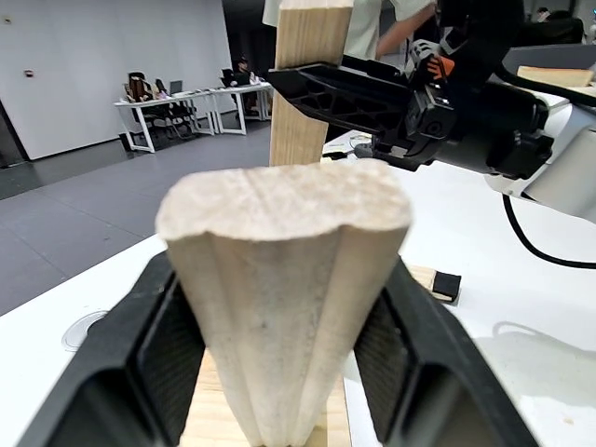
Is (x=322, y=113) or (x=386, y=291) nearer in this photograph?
(x=386, y=291)

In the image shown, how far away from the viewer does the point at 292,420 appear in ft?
0.336

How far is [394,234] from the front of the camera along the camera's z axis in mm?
53

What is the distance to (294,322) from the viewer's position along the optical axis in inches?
2.43

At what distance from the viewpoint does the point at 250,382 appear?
80 mm

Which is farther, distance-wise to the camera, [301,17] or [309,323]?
[301,17]

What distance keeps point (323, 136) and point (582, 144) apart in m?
0.143

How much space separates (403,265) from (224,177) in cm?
4.6

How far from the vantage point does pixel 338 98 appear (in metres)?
0.152

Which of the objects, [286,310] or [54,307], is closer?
[286,310]

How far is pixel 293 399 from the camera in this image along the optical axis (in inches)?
3.50

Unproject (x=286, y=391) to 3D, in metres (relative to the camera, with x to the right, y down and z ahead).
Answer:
(-0.003, 0.047, 0.084)

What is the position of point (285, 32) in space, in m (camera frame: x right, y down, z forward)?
(-0.005, -0.105, 0.145)

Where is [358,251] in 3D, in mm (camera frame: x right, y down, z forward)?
(12, 3, 55)

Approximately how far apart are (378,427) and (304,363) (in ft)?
0.072

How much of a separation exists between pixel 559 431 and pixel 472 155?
0.692 ft

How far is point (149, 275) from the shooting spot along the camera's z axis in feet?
0.213

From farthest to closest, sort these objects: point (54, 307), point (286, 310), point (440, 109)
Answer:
1. point (54, 307)
2. point (440, 109)
3. point (286, 310)

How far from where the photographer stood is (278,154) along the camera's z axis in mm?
191

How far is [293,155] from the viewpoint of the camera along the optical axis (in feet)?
0.615

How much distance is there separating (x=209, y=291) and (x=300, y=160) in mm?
146

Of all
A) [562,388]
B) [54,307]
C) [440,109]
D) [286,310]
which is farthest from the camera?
[54,307]

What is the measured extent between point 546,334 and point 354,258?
1.075ft
